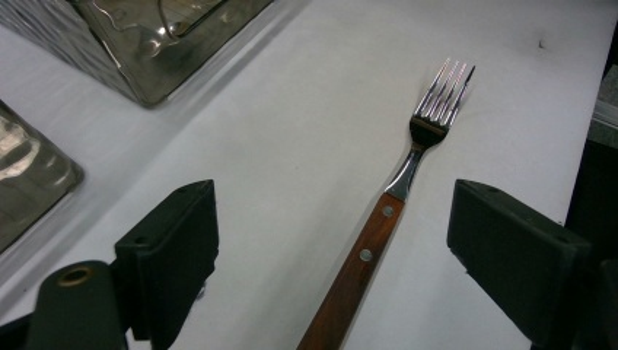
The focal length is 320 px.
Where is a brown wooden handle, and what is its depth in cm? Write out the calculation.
Position in the image: (325, 334)
Edges: (340, 269), (368, 285)
Size in pixels = √((368 - 340)² + (285 - 269)²) = 32 px
True size ≈ 1.5 cm
Distance from the camera = focal length · true size / size in pixels = 320 · 1.5 / 32 = 15.0 cm
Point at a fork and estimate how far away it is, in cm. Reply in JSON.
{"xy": [435, 114], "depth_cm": 20.8}
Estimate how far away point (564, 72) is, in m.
0.229
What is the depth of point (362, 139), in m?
0.198
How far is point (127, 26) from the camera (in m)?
0.158
